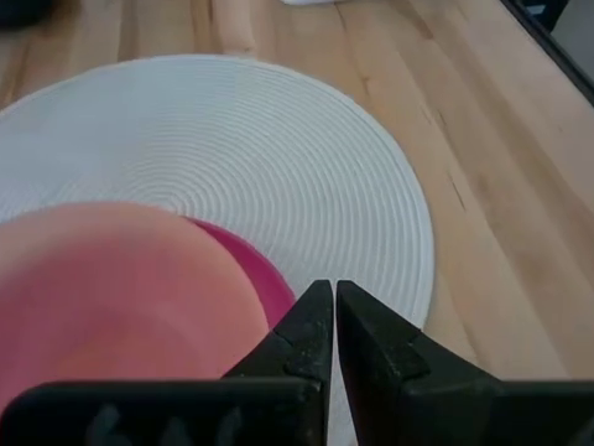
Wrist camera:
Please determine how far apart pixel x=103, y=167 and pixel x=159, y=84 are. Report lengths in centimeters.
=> 10.2 centimeters
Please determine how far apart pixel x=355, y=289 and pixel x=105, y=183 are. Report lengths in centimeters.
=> 24.9 centimeters
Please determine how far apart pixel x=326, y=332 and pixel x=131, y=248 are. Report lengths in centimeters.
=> 19.2 centimeters
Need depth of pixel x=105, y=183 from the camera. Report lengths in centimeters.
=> 29.0 centimeters
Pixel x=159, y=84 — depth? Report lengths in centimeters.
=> 35.6 centimeters
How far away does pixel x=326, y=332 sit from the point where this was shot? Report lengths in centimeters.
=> 7.4 centimeters
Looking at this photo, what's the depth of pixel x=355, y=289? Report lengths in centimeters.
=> 9.9 centimeters
